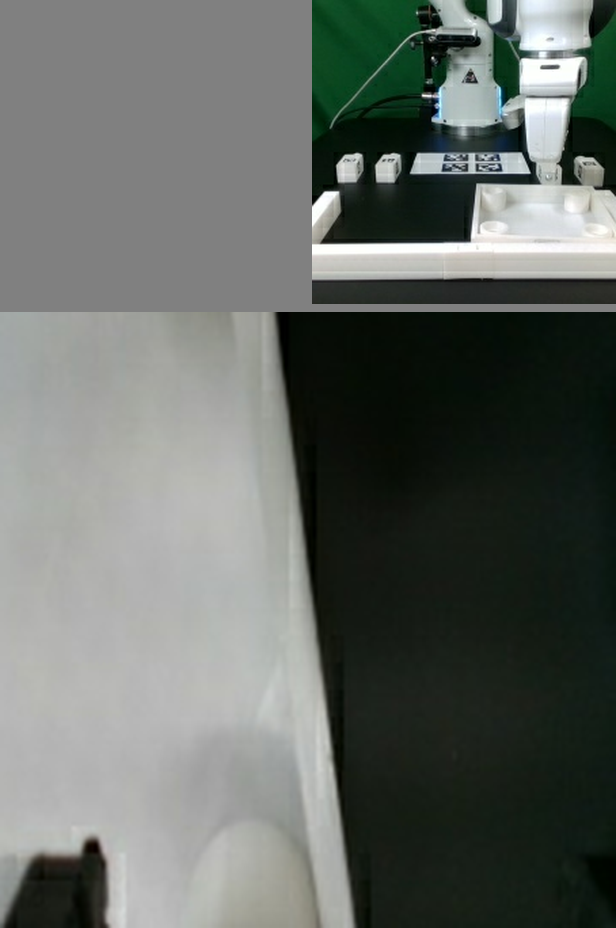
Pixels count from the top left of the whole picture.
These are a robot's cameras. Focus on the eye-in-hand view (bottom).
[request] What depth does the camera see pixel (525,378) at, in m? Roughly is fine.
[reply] 0.12
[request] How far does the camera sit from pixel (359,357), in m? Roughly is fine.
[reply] 0.12
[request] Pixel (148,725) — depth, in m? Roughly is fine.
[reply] 0.13
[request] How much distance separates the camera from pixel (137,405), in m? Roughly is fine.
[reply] 0.11
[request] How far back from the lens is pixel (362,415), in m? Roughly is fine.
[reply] 0.12
